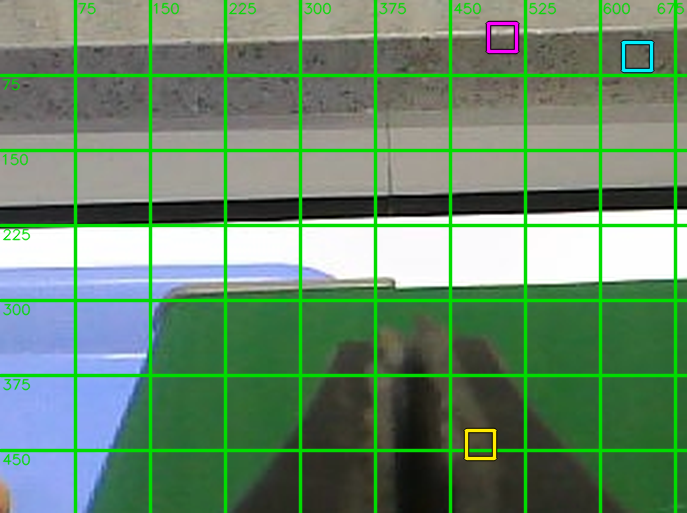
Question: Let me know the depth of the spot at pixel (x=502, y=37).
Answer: The depth is 54.4 cm.

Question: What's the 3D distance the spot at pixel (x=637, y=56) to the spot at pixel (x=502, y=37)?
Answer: About 6.4 cm.

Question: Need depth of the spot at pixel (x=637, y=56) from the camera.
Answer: 54.4 cm.

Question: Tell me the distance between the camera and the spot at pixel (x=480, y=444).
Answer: It's 9.4 cm away.

